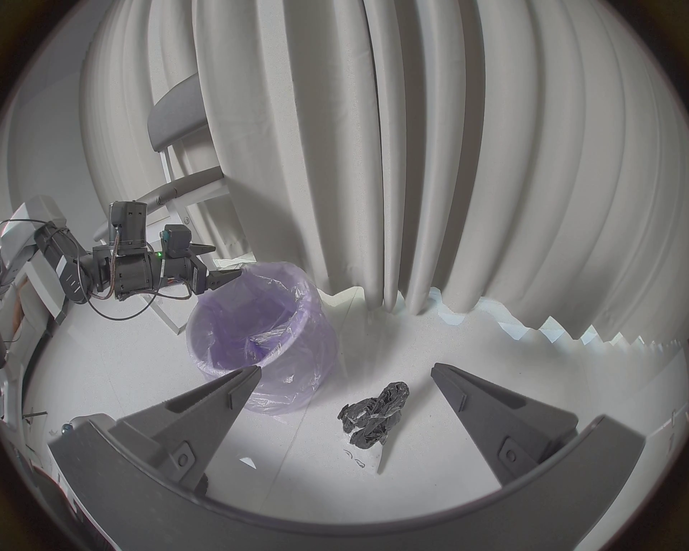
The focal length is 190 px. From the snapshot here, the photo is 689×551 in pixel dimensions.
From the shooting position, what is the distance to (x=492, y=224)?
0.285 meters

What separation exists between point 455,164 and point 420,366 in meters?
0.431

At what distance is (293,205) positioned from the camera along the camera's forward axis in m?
0.459

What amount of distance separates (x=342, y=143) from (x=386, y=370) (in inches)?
19.84

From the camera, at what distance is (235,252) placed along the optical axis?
2.613 feet

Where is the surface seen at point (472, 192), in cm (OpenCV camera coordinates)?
(24.5, -15.9, 28.8)

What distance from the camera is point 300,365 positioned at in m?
0.241

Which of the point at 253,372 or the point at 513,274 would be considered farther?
the point at 513,274

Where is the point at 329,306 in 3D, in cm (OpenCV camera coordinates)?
(-4.1, 9.5, 58.6)

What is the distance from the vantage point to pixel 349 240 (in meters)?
0.465

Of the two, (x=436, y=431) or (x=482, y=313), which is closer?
(x=436, y=431)

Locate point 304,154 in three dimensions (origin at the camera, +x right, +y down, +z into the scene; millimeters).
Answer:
(-72, -233, 312)

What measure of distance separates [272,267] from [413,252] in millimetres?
304

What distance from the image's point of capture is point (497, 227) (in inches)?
11.12

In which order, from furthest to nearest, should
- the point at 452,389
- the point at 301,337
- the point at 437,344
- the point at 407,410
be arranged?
the point at 437,344, the point at 407,410, the point at 301,337, the point at 452,389

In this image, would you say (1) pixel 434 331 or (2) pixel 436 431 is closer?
(2) pixel 436 431

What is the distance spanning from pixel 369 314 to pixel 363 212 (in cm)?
31.2

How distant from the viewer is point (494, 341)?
41.1 cm

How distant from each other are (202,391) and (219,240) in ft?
2.925

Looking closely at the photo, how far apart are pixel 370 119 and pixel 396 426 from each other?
56.4 cm

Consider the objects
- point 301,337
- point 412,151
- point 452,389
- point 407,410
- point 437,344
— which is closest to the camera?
point 452,389

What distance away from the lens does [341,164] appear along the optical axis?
343mm

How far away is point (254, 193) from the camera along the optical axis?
44.2 centimetres
